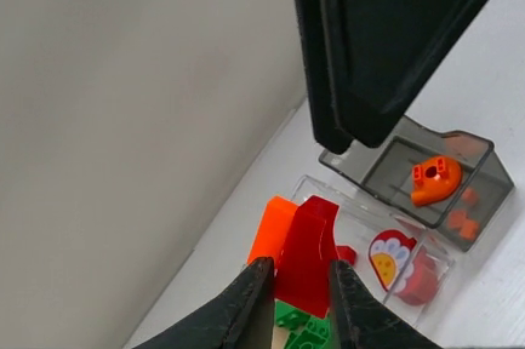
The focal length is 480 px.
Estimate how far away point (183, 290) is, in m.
0.62
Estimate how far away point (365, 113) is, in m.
0.12
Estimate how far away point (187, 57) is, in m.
0.55
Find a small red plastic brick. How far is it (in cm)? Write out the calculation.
Pixel: (310, 247)
Edges: (299, 308), (316, 198)
Size in the image = sqrt((316 - 299)**2 + (308 - 198)**2) = 111 px
Actual size ~ 3.5 cm
Depth = focal length * actual size / size in the image = 480 * 3.5 / 111 = 15.1 cm
